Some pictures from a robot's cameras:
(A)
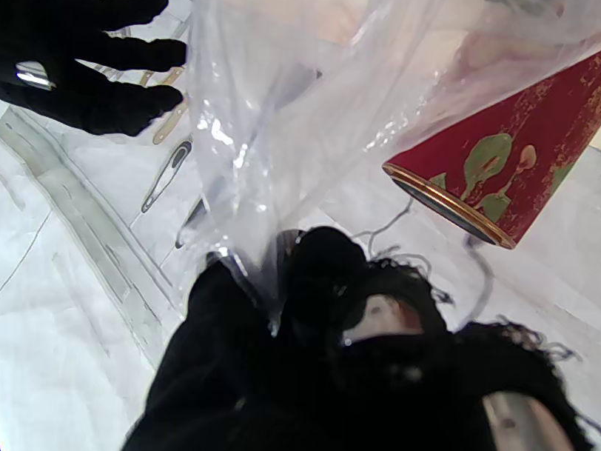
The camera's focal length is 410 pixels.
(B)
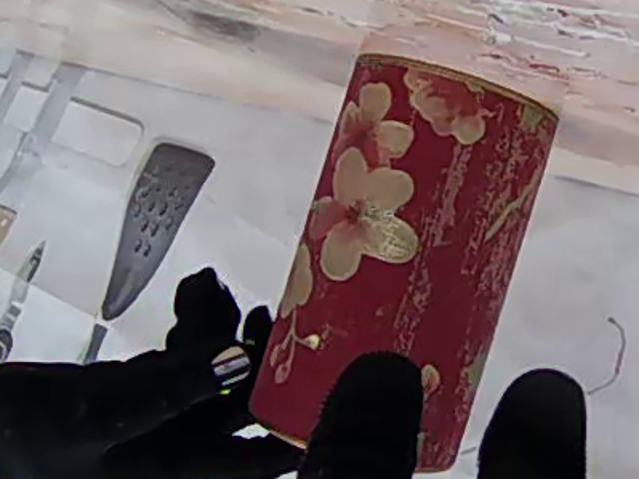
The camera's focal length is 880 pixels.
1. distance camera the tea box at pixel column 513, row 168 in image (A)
Around 20.5 centimeters.
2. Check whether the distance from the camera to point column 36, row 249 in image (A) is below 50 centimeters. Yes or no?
No
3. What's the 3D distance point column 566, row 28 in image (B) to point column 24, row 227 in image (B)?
75.1 centimeters
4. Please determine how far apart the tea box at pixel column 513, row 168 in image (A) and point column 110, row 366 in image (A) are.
About 66.9 centimeters.
